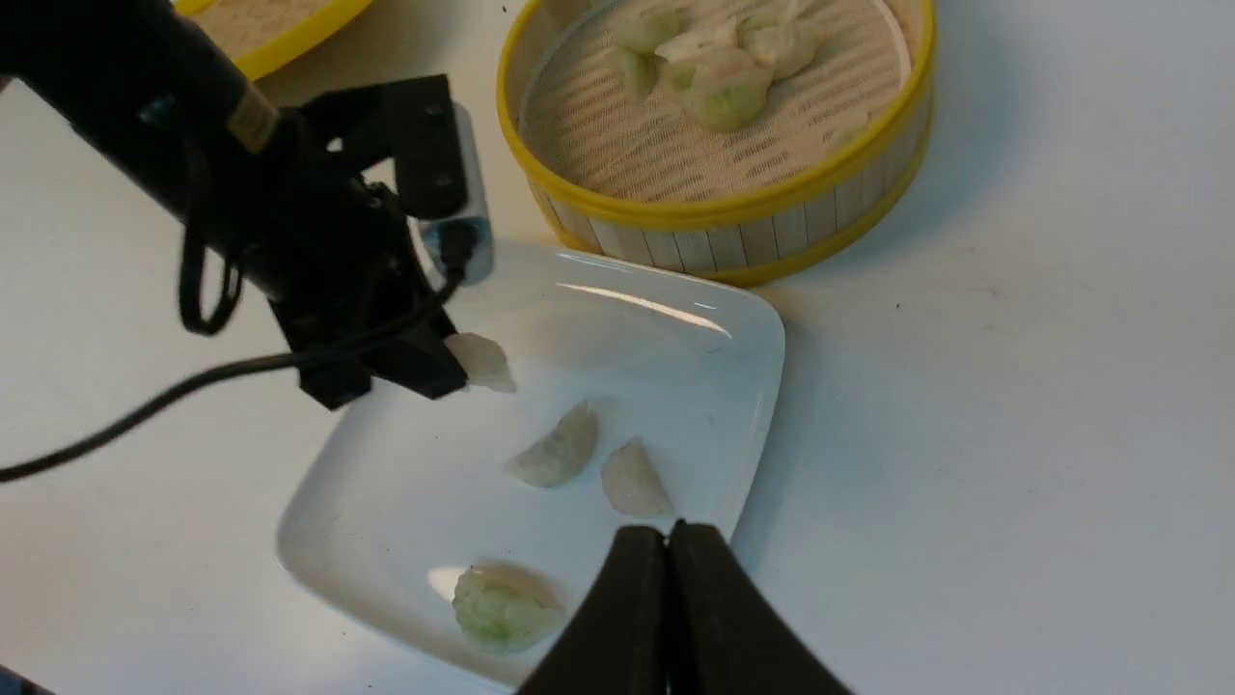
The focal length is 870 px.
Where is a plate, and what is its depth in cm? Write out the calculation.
Pixel: (675, 329)
Edges: (425, 653), (662, 271)
Size in pixels = √((662 - 425)² + (653 - 271)²) = 450 px
Actual size ≈ 24.1 cm
Depth = focal length · actual size / size in pixels = 870 · 24.1 / 450 = 46.6 cm
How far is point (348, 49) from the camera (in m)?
0.702
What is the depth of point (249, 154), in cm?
31.1
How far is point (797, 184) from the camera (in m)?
0.451
